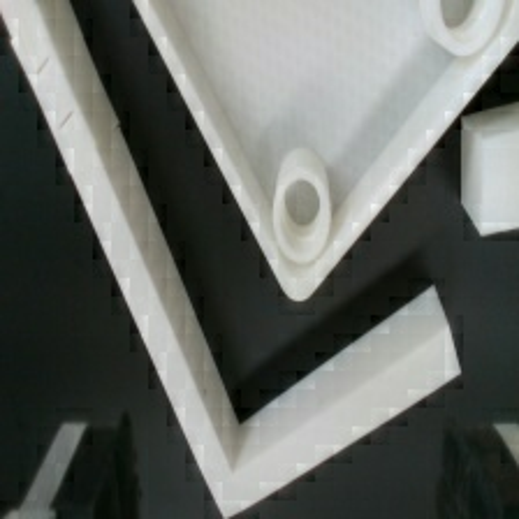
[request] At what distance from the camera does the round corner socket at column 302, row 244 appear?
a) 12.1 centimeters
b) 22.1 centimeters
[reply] b)
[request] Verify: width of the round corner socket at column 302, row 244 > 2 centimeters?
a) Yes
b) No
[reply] a)
